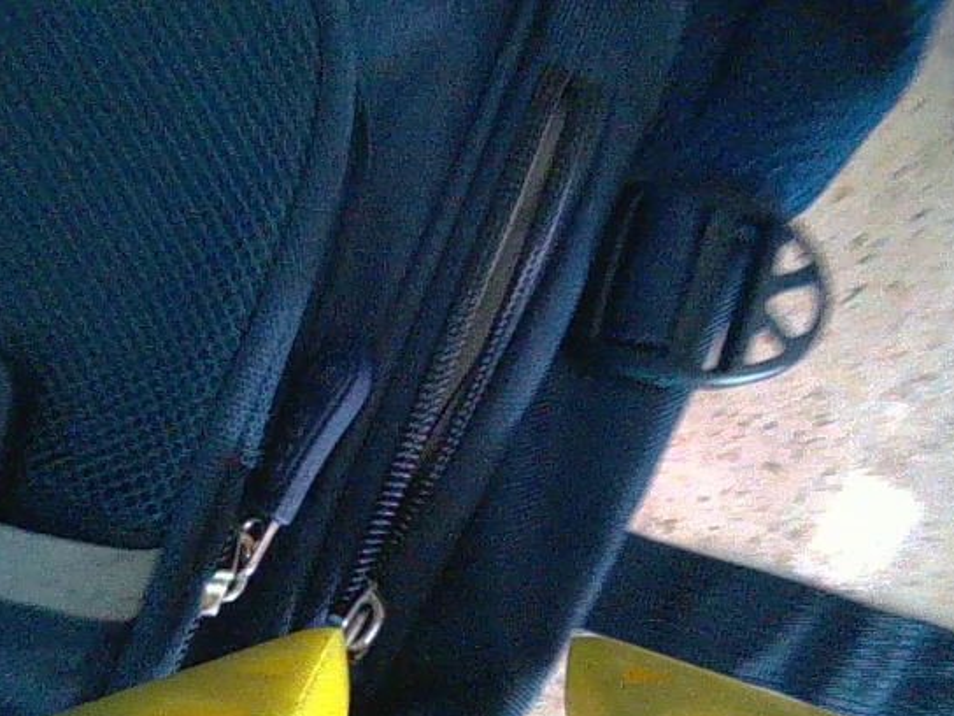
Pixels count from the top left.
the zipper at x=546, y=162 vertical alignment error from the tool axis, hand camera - up 6.0 cm
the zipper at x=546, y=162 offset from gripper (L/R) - right 1.3 cm
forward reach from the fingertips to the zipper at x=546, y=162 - 4.5 cm
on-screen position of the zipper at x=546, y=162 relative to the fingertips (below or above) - above
